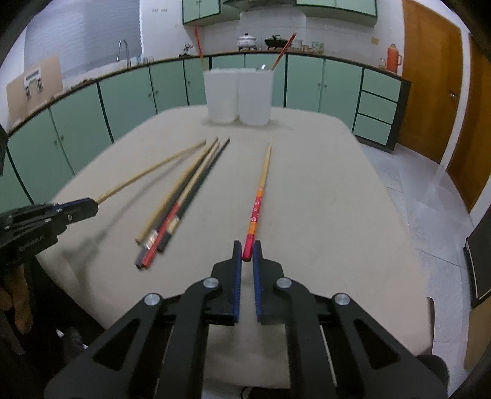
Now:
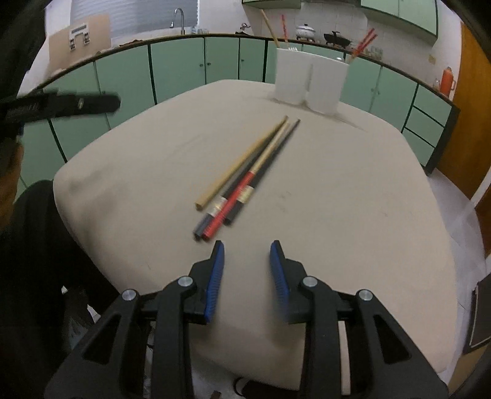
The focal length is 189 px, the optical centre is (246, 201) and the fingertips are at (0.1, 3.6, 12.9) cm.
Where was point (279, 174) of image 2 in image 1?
[203, 199]
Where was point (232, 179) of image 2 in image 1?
[162, 213]
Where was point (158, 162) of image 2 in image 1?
[104, 208]
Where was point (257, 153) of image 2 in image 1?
[184, 184]
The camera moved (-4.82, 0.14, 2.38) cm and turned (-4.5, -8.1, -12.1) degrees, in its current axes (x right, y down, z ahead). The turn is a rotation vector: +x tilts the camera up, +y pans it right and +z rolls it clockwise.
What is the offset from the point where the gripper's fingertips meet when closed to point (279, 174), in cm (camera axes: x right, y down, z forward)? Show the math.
In image 1: (203, 199)
Lens distortion: small
Without the rotation = (203, 199) rotated by (4.5, 8.1, 12.1) degrees = (233, 178)
Disparity in x = 233 - 279 = -46 px
Pixels from centre = 233 - 246 = -13 px
Depth = (focal length × move right - pixels from centre × move ahead) / disparity = (189 × (-4.82) - (-13) × 2.38) / (-46) = (-910.98 - (-30.94)) / (-46) = -880.04 / (-46) = 19.1 cm
Right of the camera = (x - centre x) × depth / focal length = (279 - 246) × 19.1 / 189 = 3.3 cm
Down from the camera = (y - centre y) × depth / focal length = (174 - 201) × 19.1 / 189 = -2.7 cm
Offset = (right, down, depth) - fingertips = (3.3, -2.7, 19.1) - (0.1, 3.6, 12.9) = (3.2, -6.3, 6.2) cm
If I closed now, would that point be between the fingertips? no
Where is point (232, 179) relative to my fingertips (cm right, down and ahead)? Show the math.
In image 1: (162, 213)
Lens distortion: too large to triangulate
Depth by eye ≈ 18.2 cm
Right of the camera = (x - centre x) × depth / focal length = (232 - 246) × 18.2 / 189 = -1.3 cm
Down from the camera = (y - centre y) × depth / focal length = (179 - 201) × 18.2 / 189 = -2.1 cm
Offset = (right, down, depth) - fingertips = (-1.3, -2.1, 18.2) - (0.1, 3.6, 12.9) = (-1.4, -5.7, 5.3) cm
If I closed now, would that point be between the fingertips? no
